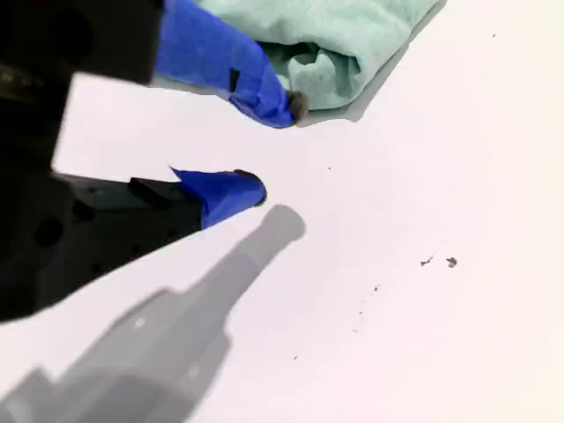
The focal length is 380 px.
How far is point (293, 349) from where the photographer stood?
0.363ft

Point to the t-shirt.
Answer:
(335,45)

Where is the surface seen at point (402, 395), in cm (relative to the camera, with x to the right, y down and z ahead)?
(2.5, 5.3, 9.7)

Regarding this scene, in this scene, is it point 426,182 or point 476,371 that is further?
point 426,182

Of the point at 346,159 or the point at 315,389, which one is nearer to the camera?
the point at 315,389

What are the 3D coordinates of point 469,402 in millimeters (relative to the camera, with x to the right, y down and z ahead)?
(40, 53, 94)

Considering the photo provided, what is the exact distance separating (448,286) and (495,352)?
2.0 centimetres

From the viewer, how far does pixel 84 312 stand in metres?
0.138

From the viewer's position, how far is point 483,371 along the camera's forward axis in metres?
0.097

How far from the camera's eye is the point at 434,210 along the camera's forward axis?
0.416ft

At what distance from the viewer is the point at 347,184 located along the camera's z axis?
14.1 centimetres

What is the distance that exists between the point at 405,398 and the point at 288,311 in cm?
4.0

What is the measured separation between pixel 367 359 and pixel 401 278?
27 mm

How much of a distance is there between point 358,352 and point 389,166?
73 millimetres

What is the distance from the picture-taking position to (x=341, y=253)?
12.5 centimetres

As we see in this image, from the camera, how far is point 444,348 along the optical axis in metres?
0.101

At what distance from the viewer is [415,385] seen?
0.098 meters

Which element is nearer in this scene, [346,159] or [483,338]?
[483,338]
